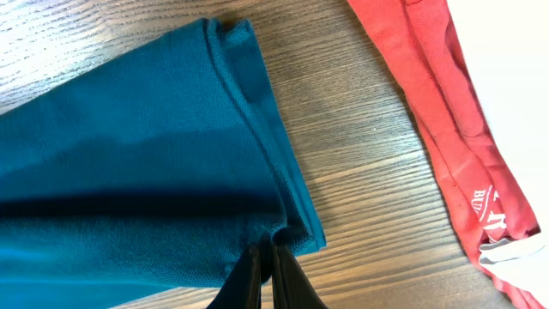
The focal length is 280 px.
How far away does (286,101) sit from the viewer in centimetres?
17.1

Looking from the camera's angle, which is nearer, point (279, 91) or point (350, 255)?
point (279, 91)

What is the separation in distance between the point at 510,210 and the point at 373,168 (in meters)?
0.105

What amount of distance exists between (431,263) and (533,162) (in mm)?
130

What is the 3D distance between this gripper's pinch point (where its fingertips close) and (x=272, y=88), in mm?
103

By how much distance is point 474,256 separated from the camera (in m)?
0.238

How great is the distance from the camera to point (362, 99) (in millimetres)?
173

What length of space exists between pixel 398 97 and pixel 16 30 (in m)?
0.216

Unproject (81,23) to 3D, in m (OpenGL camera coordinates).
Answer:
(-0.099, 0.068, -0.144)

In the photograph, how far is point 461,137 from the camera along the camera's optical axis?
173 mm

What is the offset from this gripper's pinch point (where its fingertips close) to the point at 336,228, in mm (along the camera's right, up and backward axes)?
(53, -26, -130)

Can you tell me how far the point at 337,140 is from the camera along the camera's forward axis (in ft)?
0.609

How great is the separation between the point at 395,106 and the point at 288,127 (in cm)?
6.9

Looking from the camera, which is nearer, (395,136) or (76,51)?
(76,51)

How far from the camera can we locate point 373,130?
7.23 inches

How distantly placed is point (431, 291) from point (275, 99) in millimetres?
253

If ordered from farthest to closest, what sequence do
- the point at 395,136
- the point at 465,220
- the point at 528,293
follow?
the point at 528,293
the point at 465,220
the point at 395,136

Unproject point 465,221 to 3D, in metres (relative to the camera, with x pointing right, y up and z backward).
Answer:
(0.154, -0.054, -0.220)

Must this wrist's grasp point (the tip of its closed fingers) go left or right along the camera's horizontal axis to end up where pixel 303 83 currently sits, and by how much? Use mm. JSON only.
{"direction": "right", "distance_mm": 19}

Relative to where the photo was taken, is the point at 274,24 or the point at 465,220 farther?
the point at 465,220

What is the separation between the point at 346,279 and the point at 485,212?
0.127m

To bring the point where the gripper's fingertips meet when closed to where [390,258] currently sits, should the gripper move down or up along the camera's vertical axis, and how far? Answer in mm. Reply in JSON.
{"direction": "down", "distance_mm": 59}

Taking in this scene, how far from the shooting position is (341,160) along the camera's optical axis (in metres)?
0.194

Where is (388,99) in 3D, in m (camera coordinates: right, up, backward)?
(0.073, 0.034, -0.173)

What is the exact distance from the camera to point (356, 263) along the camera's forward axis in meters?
0.247

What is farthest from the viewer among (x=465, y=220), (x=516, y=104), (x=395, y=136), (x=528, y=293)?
(x=528, y=293)

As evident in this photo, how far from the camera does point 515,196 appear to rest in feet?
0.623
